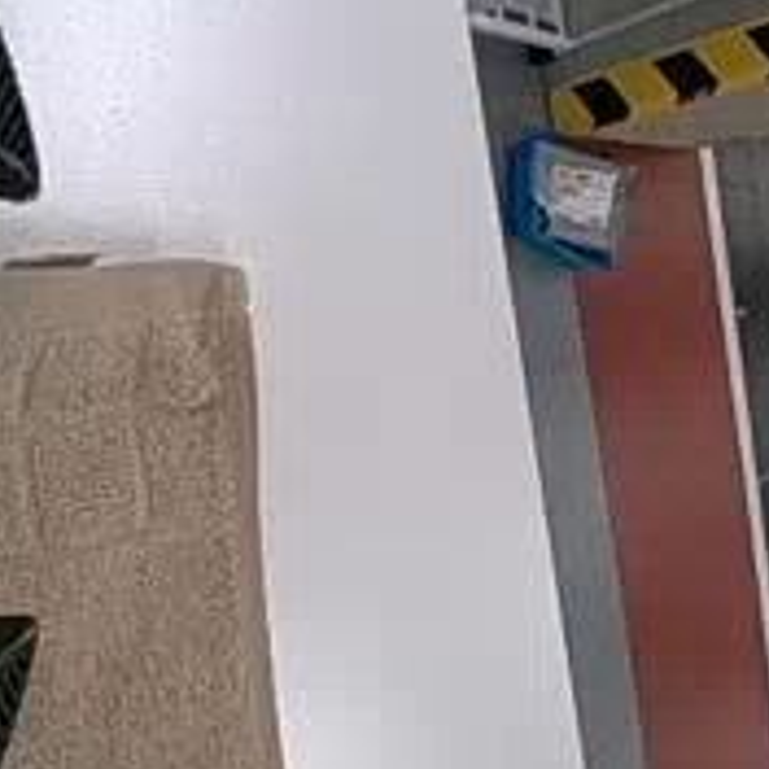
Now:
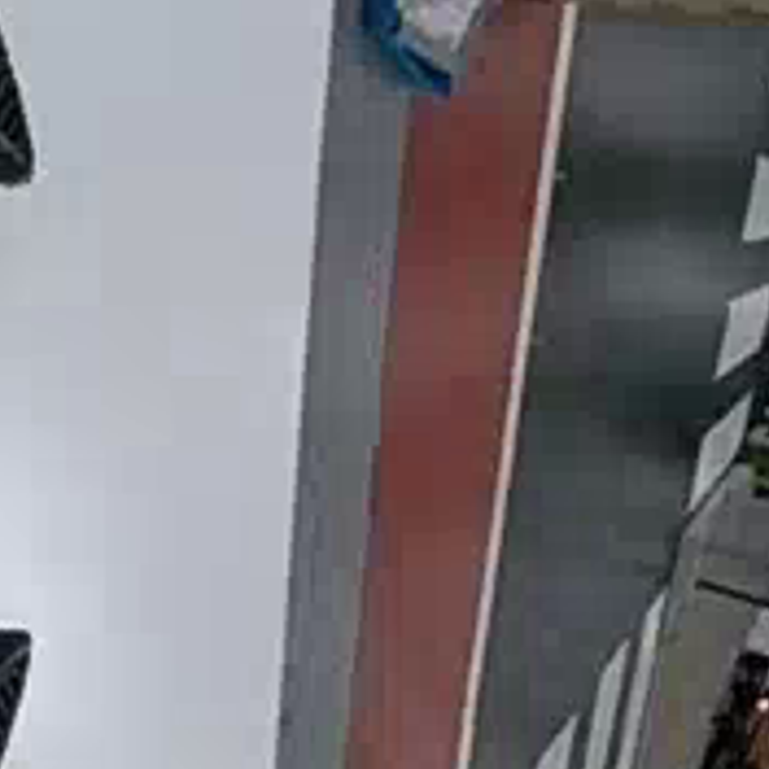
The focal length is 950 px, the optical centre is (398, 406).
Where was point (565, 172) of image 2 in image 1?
[746, 305]
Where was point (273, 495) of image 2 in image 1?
out of view
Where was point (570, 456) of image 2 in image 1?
out of view
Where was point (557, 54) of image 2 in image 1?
[705, 197]
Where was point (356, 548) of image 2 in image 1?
[633, 748]
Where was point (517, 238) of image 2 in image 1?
[716, 383]
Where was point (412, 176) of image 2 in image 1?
[595, 355]
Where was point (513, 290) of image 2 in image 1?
[726, 437]
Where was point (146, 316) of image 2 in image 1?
[399, 653]
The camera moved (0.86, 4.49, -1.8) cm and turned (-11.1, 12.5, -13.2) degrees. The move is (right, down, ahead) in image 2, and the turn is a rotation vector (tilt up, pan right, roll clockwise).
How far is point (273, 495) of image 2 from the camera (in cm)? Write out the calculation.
Match in image 1: out of view, so can't triangulate
Depth by eye ≈ 44.8 cm
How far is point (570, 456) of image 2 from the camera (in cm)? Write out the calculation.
Match in image 1: out of view, so can't triangulate
Depth by eye ≈ 385.7 cm
